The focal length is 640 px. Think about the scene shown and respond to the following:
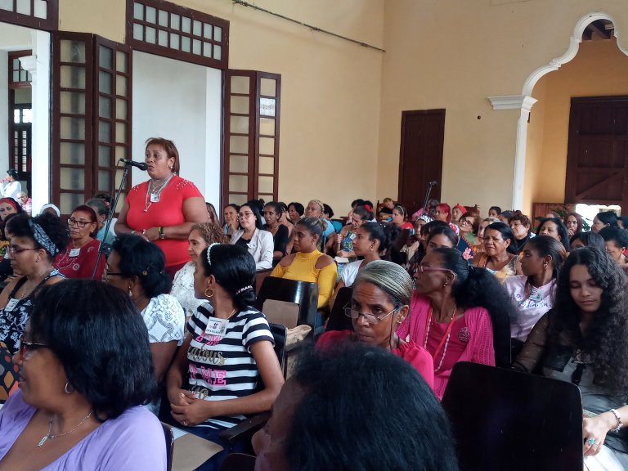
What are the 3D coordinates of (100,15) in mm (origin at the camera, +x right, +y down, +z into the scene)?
(-2285, -2355, 6813)

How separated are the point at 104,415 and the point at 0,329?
1297 millimetres

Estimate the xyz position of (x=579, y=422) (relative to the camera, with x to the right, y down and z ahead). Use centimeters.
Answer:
(71, 50, 172)

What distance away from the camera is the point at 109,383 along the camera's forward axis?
1.33m

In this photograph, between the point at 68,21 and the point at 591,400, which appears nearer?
the point at 591,400

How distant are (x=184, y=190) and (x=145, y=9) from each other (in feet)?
15.0

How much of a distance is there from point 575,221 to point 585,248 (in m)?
4.42

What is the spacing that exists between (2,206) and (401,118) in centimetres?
760

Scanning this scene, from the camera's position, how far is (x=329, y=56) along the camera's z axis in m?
10.3

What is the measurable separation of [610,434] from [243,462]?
130 centimetres

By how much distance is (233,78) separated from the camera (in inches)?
334

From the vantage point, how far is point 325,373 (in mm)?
814

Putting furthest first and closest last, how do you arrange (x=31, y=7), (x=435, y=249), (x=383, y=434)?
(x=31, y=7)
(x=435, y=249)
(x=383, y=434)

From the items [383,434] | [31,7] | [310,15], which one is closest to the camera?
[383,434]

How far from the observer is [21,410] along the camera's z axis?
1497 mm

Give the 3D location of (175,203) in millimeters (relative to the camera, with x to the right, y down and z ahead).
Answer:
(-769, -179, 3525)

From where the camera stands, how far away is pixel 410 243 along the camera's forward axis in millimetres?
6002

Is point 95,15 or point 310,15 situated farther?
point 310,15

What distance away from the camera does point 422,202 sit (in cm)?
1121

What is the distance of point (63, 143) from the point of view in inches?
250

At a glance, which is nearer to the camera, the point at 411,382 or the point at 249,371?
the point at 411,382

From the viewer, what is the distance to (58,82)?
625 cm

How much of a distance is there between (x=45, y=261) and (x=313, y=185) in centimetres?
787
